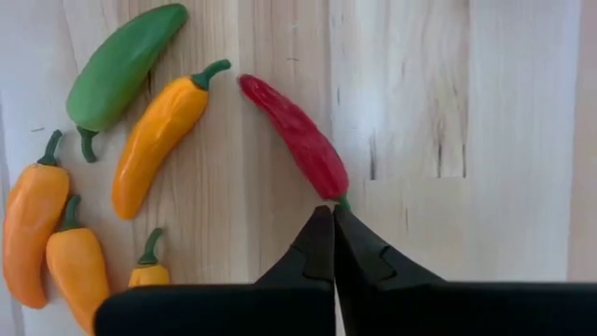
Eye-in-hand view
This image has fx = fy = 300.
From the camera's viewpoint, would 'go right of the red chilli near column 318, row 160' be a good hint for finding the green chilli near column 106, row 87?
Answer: no
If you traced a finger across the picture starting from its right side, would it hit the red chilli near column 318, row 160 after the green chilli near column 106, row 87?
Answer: no
